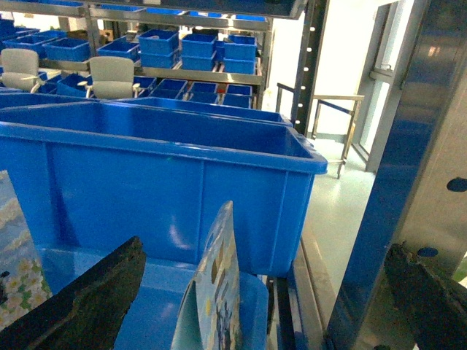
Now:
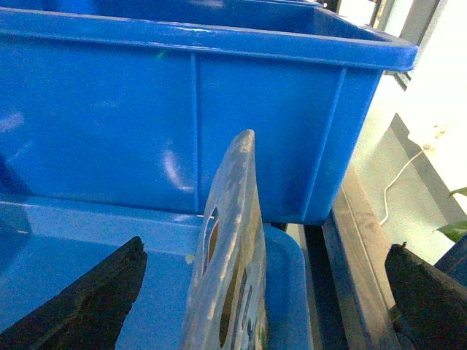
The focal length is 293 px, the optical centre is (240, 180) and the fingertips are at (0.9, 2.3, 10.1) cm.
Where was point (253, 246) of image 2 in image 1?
[230, 262]
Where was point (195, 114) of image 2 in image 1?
[200, 196]
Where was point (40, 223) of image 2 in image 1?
[82, 266]
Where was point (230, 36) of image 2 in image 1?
[224, 153]
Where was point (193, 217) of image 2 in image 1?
[192, 265]
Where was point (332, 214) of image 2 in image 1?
[292, 268]
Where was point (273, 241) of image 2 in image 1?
[247, 282]
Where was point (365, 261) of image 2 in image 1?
[312, 297]
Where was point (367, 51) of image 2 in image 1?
[299, 163]
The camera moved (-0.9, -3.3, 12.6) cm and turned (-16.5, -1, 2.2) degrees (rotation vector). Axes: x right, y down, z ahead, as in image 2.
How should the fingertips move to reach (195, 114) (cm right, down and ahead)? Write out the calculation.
Same point in image 1: (200, 196)
Lens distortion: small
Corrected for the turn = (200, 196) rotated by (16.5, 1, -2.2) degrees = (203, 112)
Disparity in x = 203 − 195 = 8 px, too small to triangulate
Depth ≈ 21.0 cm
Right of the camera = (x − centre x) × depth ÷ focal length = (195 − 240) × 21.0 ÷ 293 = -3.2 cm
Down from the camera = (y − centre y) × depth ÷ focal length = (114 − 180) × 21.0 ÷ 293 = -4.7 cm
Offset = (right, down, depth) − fingertips = (-3.2, -4.7, 21.0) − (0.9, 2.3, 10.1) = (-4.1, -7.0, 10.9) cm
Would the fingertips close on that exact spot? no
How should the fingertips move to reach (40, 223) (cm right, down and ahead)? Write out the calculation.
Same point in image 1: (82, 266)
Lens distortion: small
Corrected for the turn = (82, 266) rotated by (16.5, 1, -2.2) degrees = (97, 184)
Disparity in x = 97 − 40 = 57 px
Pixels from centre = 97 − 240 = -143 px
Depth = (focal length × move right − pixels from centre × move ahead) ÷ disparity = (293 × (-0.9) − (-143) × 12.6) ÷ 57 = (-263.7 − (-1801.8)) ÷ 57 = 1538.1 ÷ 57 = 27.0 cm
Right of the camera ≈ -18.7 cm
Down from the camera ≈ 4.0 cm
Offset = (right, down, depth) − fingertips = (-18.7, 4.0, 27.0) − (0.9, 2.3, 10.1) = (-19.6, 1.7, 16.9) cm
Would the fingertips close on that exact spot? no
